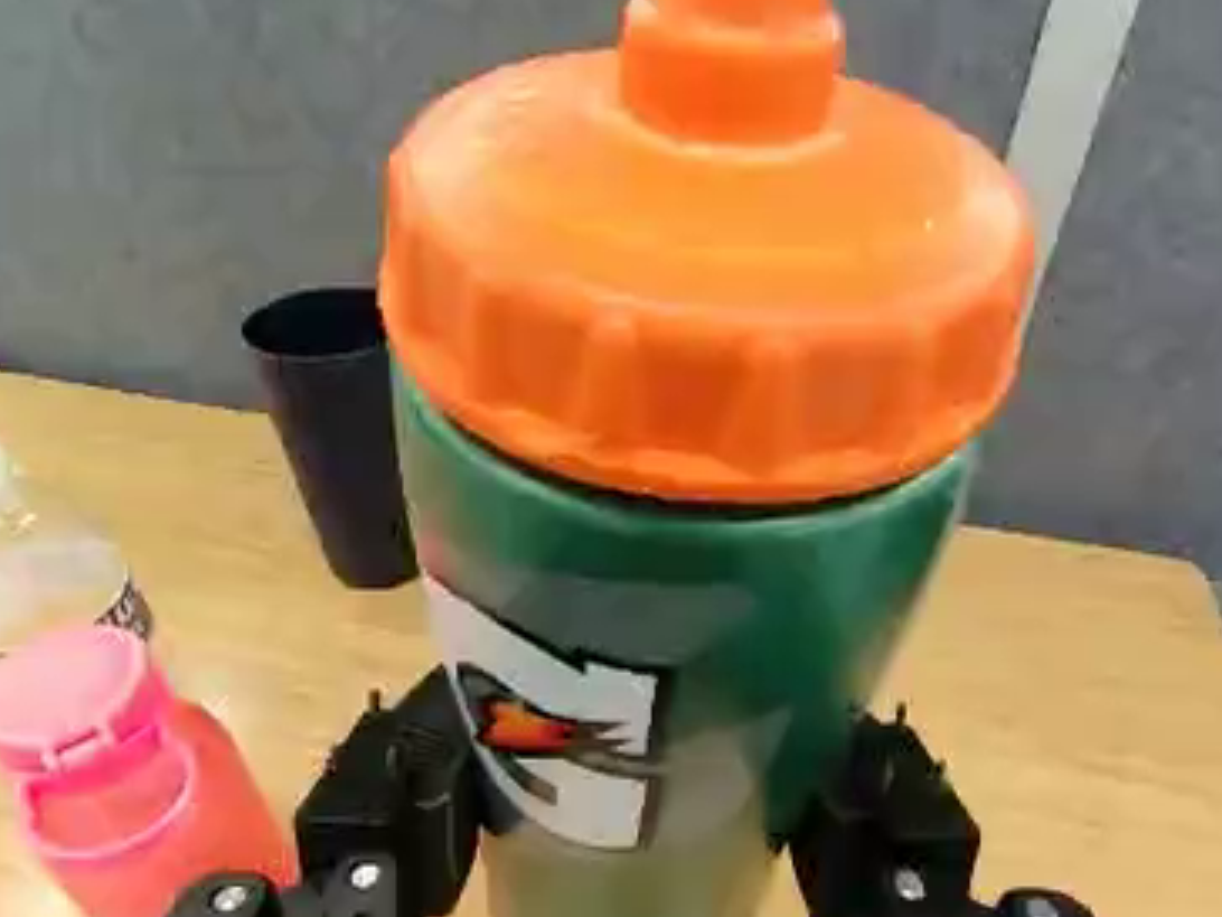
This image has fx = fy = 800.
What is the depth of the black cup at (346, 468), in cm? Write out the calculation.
True size ≈ 18.0 cm
Edge pixels: (302, 290), (376, 587)
Size in the image = √((376 - 302)² + (587 - 290)²) = 306 px
Depth = focal length · true size / size in the image = 800 · 18.0 / 306 = 47.1 cm
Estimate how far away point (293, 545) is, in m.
0.55
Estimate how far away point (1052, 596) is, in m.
0.52
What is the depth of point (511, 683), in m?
0.09
